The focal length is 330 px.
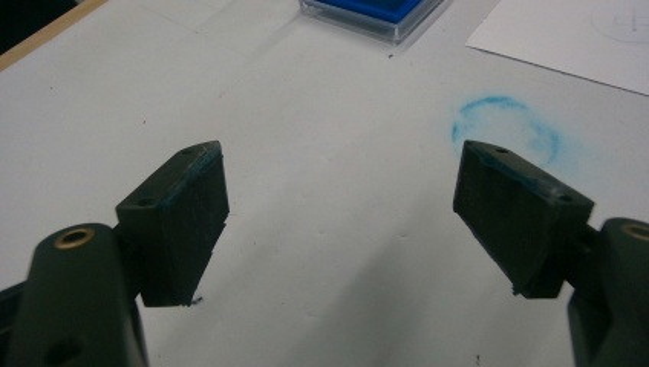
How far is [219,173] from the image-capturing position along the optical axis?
0.101 metres

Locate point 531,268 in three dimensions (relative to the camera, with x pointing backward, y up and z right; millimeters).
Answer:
(-79, -20, 50)

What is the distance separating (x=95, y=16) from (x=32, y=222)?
238 millimetres

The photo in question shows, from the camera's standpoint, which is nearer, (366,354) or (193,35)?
(366,354)

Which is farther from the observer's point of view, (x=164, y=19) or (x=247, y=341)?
(x=164, y=19)

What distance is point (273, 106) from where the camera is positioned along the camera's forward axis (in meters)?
0.203

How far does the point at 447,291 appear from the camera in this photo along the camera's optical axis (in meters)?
0.128

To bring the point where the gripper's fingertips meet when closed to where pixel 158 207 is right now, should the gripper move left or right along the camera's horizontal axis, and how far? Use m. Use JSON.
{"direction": "left", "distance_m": 0.040}

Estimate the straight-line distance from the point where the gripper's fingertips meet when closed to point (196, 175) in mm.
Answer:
44

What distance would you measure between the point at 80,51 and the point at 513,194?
36.3cm

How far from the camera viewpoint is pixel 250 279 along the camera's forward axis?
148 mm

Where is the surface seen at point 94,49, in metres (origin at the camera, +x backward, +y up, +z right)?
(-0.292, 0.119, -0.204)

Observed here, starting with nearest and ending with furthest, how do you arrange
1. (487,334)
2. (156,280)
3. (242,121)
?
1. (156,280)
2. (487,334)
3. (242,121)

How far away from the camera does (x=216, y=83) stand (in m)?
0.227

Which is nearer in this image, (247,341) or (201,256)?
(201,256)

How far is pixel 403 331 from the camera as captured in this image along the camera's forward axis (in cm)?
12.4

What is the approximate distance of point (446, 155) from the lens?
0.158 meters

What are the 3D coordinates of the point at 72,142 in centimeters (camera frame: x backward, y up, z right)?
(-22.8, 2.8, -17.4)

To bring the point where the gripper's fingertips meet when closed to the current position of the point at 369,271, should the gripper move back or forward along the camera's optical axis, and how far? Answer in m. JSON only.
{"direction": "forward", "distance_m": 0.030}

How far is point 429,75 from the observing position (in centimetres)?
18.7

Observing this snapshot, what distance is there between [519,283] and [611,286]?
23mm

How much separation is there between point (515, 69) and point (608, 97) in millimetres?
43

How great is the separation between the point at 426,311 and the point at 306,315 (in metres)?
0.047

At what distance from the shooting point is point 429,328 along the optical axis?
0.122 metres

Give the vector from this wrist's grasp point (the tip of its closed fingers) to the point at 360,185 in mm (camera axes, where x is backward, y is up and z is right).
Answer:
(-53, -6, 12)

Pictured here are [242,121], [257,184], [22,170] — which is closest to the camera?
[257,184]

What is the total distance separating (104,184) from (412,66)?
0.646 feet
